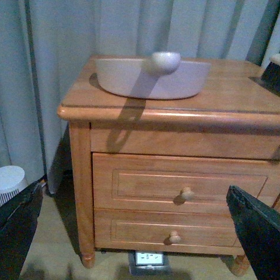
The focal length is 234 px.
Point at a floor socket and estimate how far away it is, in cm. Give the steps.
Location: (148, 258)
Edge pixels: (129, 263), (169, 263)
Size in the image = 169 - 129 = 40 px
True size ~ 11.1 cm
Distance = focal length * true size / size in the image = 234 * 11.1 / 40 = 64.9 cm
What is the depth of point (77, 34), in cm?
66.9
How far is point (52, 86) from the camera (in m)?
0.701
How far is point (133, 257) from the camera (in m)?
0.669
